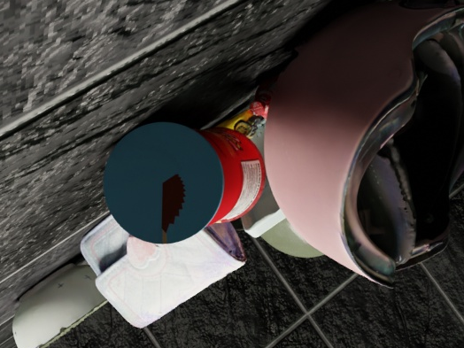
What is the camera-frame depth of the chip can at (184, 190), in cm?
64.1
